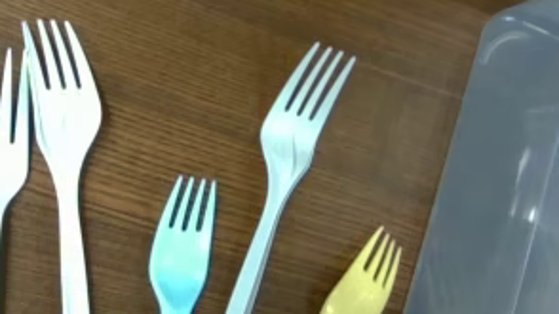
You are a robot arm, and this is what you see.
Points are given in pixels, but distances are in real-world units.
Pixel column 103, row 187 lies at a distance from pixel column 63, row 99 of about 40 millimeters.
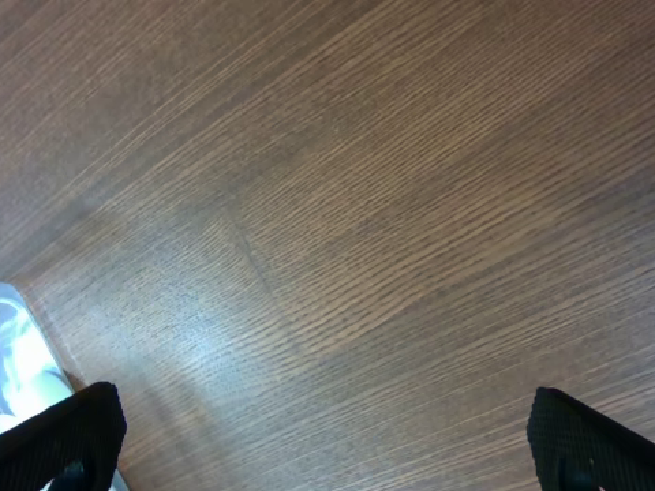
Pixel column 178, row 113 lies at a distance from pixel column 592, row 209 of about 225 millimeters.
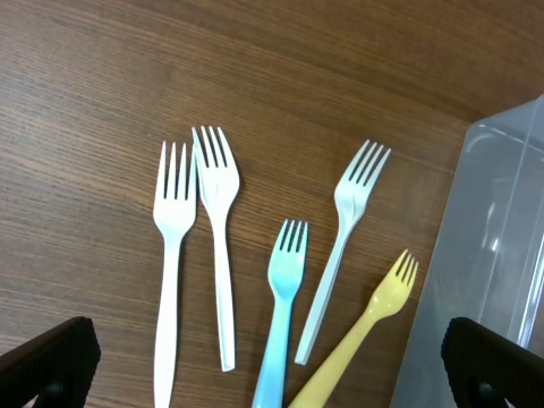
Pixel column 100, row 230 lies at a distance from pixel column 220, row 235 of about 76 millimeters.
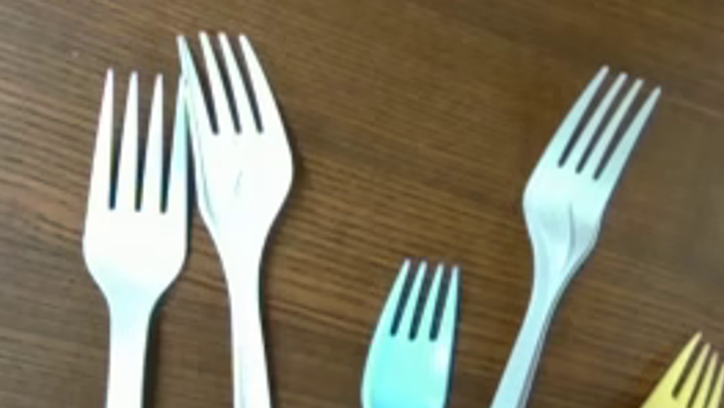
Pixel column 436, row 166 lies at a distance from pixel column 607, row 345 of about 78 millimeters.
